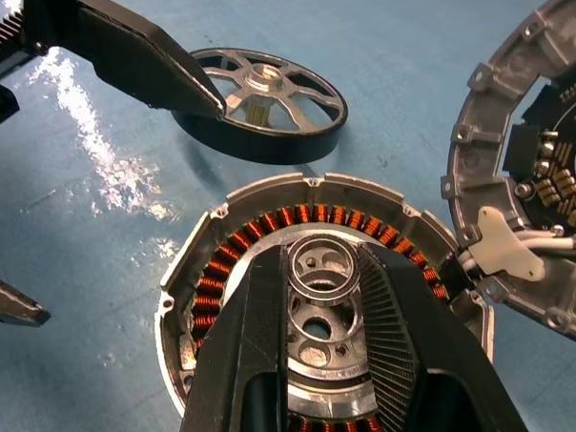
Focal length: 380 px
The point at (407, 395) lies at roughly 6.5 centimetres from the camera.
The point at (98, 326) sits 13.3 centimetres from the camera.
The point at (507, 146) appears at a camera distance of 11.1 centimetres.
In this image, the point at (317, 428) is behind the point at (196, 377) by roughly 3.3 centimetres.
